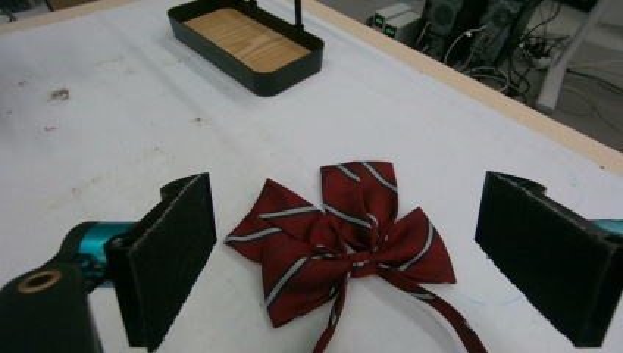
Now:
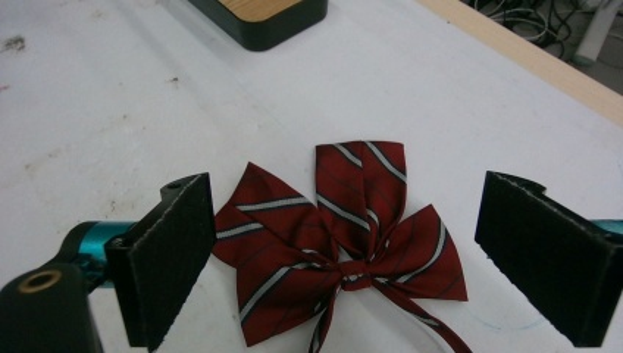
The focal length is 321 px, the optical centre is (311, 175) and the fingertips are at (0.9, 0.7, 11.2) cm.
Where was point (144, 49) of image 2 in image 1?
[170, 96]
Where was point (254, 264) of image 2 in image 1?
[276, 259]
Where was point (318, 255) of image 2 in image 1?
[330, 248]
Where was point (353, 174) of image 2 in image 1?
[353, 187]
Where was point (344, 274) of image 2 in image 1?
[353, 261]
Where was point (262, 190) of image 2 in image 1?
[278, 201]
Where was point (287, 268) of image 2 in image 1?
[305, 258]
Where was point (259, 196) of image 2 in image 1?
[276, 206]
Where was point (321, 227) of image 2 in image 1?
[330, 229]
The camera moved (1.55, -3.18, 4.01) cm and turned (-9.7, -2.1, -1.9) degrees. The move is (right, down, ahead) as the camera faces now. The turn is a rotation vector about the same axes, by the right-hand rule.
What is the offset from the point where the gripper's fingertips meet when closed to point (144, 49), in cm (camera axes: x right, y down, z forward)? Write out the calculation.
Same point in image 1: (170, 96)
Lens distortion: small
Without the rotation = (170, 96) rotated by (9.7, 2.1, 1.9) degrees = (180, 32)
Parallax in x = 180 - 144 = 36 px
Pixels from centre = 180 - 311 = -131 px
Depth = (focal length * move right - pixels from centre * move ahead) / parallax = (321 * 1.55 - (-131) * 4.01) / 36 = (497.55 - (-525.31)) / 36 = 1022.86 / 36 = 28.4 cm
Right of the camera ≈ -15.0 cm
Down from the camera ≈ -11.3 cm
From the fingertips = (right, down, depth) - fingertips = (-15.0, -11.3, 28.4) - (0.9, 0.7, 11.2) = (-15.9, -12.0, 17.2) cm
Between the fingers? no
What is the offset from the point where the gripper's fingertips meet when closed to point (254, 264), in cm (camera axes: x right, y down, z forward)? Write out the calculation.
Same point in image 1: (276, 259)
Lens distortion: small
Without the rotation = (276, 259) rotated by (9.7, 2.1, 1.9) degrees = (287, 202)
Parallax in y = 202 - 264 = -62 px
Pixels from centre = 202 - 175 = 27 px
Depth = (focal length * move down - pixels from centre * move ahead) / parallax = (321 * (-3.18) - 27 * 4.01) / (-62) = (-1020.78 - 108.27) / (-62) = -1129.05 / (-62) = 18.2 cm
Right of the camera = (x - centre x) * depth / focal length = (254 - 311) * 18.2 / 321 = -3.2 cm
Down from the camera = (y - centre y) * depth / focal length = (264 - 175) * 18.2 / 321 = 5.0 cm
From the fingertips = (right, down, depth) - fingertips = (-3.2, 5.0, 18.2) - (0.9, 0.7, 11.2) = (-4.1, 4.3, 7.0) cm
Between the fingers? no
